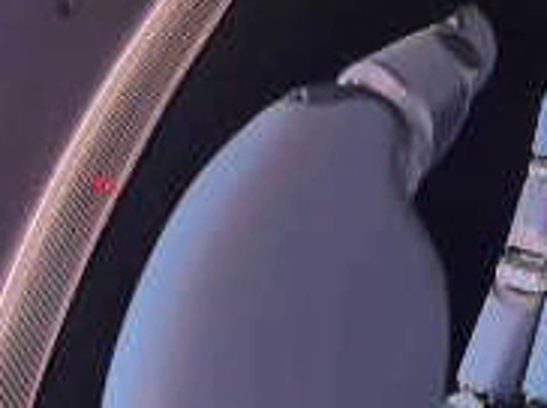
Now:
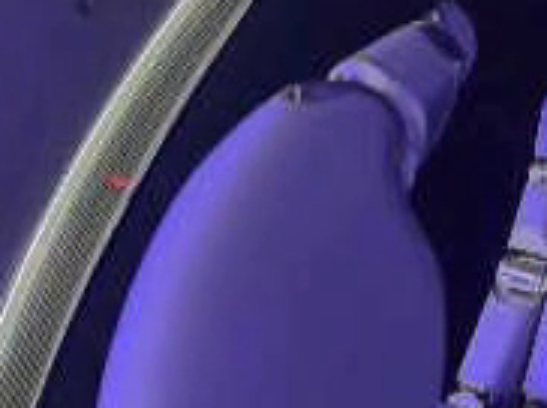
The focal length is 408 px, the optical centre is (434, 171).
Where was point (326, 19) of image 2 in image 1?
[308, 9]
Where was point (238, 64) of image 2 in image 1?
[221, 60]
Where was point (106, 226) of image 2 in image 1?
[93, 231]
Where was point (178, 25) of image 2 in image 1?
[160, 24]
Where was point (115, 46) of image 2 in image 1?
[97, 48]
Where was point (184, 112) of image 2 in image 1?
[168, 111]
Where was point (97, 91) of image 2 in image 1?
[80, 94]
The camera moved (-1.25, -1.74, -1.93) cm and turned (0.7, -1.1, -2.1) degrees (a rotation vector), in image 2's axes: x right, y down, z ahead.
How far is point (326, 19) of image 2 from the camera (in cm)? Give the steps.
In image 1: (308, 9)
Lens distortion: too large to triangulate
Depth ≈ 120.1 cm
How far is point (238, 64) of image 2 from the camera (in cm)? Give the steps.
In image 1: (221, 60)
Lens distortion: too large to triangulate
Depth ≈ 129.3 cm
